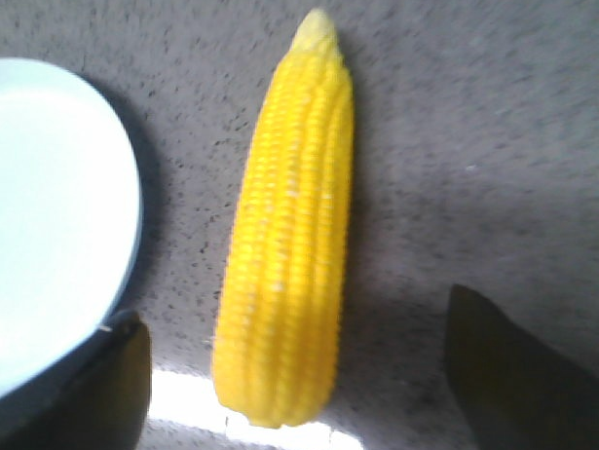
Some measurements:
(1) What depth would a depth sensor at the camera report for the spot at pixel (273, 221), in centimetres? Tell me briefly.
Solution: I'd say 18.5cm.
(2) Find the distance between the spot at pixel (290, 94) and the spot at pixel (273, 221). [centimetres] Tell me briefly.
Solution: They're about 5.8cm apart.
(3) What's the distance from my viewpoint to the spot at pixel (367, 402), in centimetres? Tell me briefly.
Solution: Maybe 21.1cm.
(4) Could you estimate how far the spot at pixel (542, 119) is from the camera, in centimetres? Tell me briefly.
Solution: Approximately 22.6cm.
